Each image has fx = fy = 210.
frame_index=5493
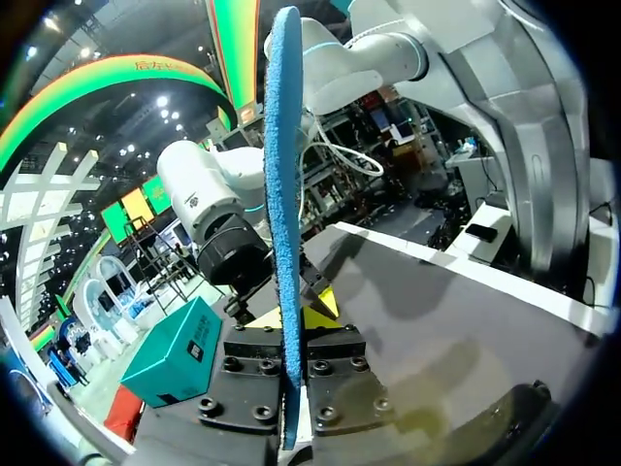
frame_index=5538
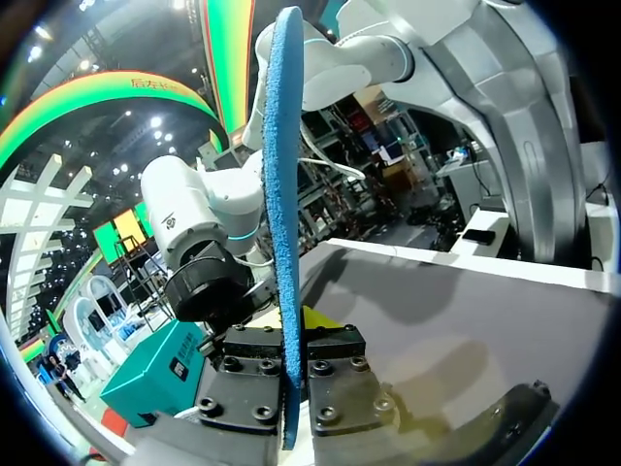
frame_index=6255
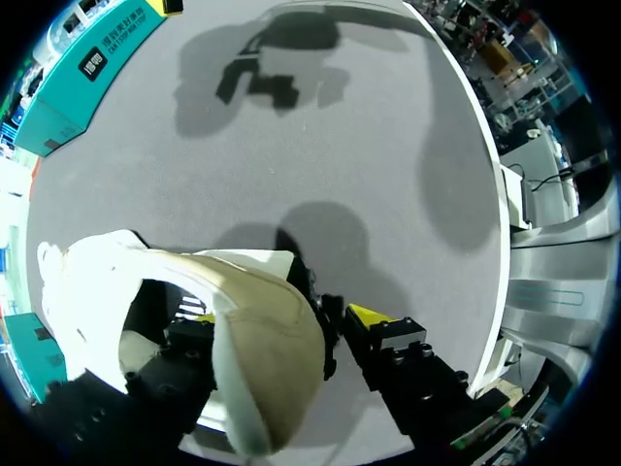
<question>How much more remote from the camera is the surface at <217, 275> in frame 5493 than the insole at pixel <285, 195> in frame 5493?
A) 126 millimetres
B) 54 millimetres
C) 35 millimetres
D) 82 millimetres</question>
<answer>A</answer>
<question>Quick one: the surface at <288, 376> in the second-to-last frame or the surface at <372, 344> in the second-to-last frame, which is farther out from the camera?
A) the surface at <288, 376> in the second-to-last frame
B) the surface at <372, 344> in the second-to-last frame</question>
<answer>B</answer>
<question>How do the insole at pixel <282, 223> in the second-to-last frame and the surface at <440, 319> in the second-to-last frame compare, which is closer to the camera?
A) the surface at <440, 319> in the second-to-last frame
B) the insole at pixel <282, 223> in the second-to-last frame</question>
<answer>B</answer>
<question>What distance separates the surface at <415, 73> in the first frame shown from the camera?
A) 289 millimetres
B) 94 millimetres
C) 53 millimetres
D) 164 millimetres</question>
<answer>A</answer>
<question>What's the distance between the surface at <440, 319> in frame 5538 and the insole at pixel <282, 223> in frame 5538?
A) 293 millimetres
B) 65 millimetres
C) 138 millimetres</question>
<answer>A</answer>
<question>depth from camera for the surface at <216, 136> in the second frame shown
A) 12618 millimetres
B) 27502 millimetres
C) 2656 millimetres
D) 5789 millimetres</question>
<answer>D</answer>
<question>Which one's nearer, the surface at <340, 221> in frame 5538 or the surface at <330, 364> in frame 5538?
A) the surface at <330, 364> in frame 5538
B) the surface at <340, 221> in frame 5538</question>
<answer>A</answer>
